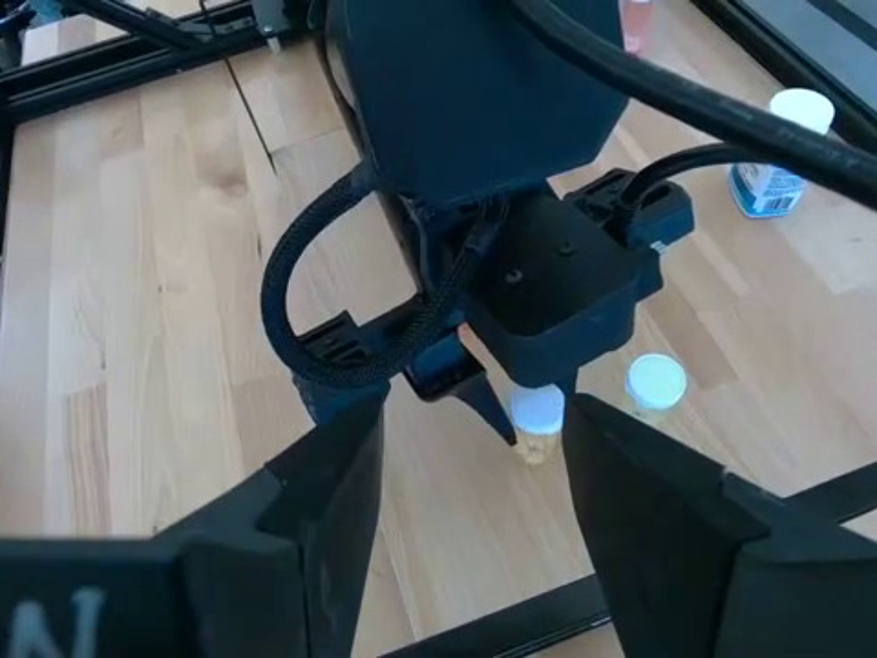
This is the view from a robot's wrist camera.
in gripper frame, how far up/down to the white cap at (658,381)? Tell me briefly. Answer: It's 0.068 m down in the gripper's frame.
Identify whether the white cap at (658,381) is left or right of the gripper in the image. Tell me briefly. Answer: The white cap at (658,381)? right.
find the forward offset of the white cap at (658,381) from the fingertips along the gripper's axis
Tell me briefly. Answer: 0.159 m or so.
